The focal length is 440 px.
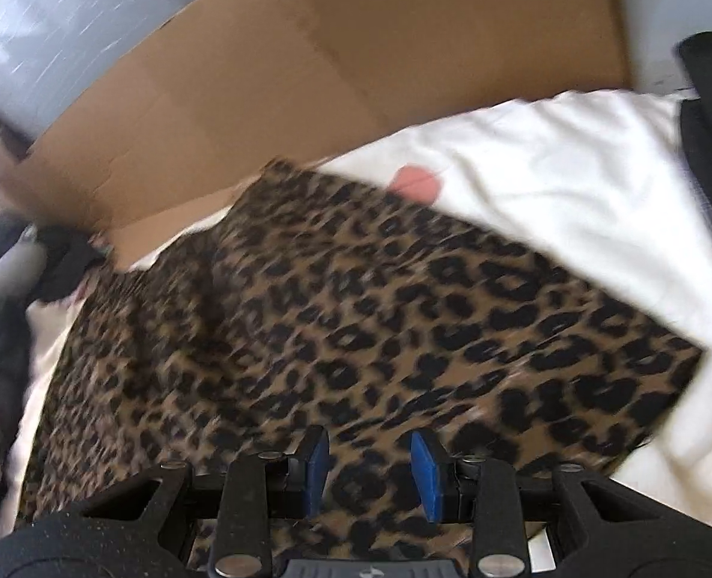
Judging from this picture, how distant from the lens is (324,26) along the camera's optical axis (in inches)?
12.53

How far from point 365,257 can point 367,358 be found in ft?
0.255

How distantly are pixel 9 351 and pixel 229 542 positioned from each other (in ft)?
2.042

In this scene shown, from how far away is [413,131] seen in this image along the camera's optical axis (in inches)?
15.11

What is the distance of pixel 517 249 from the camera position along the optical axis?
25.7 centimetres

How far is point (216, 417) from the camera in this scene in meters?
0.289

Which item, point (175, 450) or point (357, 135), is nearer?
point (175, 450)

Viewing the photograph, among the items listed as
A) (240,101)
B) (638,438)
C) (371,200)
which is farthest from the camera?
(240,101)

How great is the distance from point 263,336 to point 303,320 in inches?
1.60

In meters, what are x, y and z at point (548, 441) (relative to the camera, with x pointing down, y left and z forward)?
(0.071, -0.092, 0.186)

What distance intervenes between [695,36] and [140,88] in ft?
1.845

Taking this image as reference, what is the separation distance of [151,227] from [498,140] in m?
0.512

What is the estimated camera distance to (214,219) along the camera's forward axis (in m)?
0.484

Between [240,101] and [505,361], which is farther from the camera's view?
[240,101]

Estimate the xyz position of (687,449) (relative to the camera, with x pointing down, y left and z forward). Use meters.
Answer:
(0.073, -0.159, 0.157)

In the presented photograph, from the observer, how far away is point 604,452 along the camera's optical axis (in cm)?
17.3

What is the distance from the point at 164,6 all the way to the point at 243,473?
0.530 meters

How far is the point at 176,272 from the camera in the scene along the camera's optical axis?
402 millimetres

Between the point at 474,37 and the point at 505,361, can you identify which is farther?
the point at 474,37

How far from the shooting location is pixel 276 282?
324mm

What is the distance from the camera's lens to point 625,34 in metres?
0.267

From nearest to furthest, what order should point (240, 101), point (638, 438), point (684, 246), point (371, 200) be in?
point (638, 438), point (684, 246), point (371, 200), point (240, 101)

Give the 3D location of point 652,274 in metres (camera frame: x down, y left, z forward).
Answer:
(-0.012, -0.168, 0.211)
